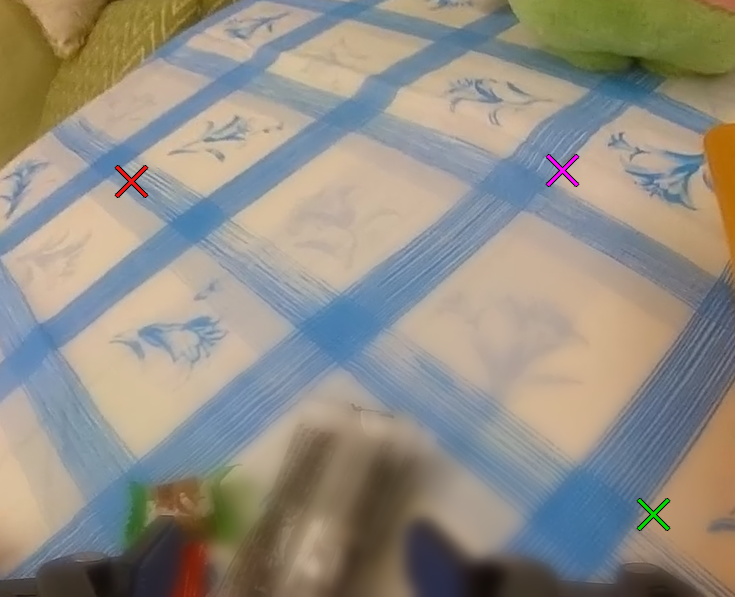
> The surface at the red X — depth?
about 14.2 inches
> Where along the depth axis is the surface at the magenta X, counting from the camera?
about 11.3 inches
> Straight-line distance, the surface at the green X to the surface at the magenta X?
about 6.7 inches
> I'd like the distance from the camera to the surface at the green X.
about 7.0 inches
